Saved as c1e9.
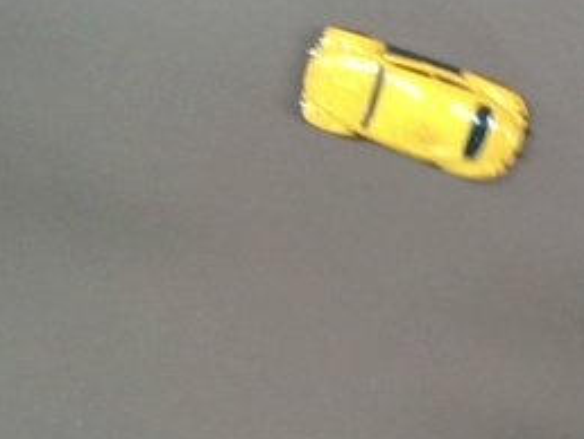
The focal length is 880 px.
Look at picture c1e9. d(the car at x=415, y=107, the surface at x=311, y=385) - 16.2 cm
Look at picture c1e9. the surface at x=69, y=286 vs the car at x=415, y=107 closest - the car at x=415, y=107
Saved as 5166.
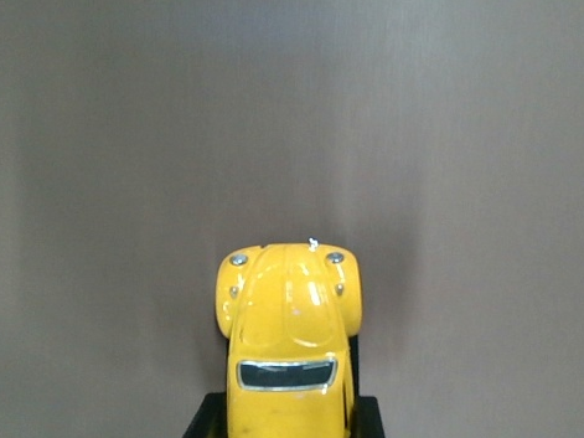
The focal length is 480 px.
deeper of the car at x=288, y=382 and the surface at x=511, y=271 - the surface at x=511, y=271
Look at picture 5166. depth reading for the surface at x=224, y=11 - 17.2 cm
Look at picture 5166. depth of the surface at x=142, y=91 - 17.3 cm
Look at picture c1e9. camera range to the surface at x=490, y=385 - 44.1 cm
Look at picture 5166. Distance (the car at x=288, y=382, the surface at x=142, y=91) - 11.1 cm
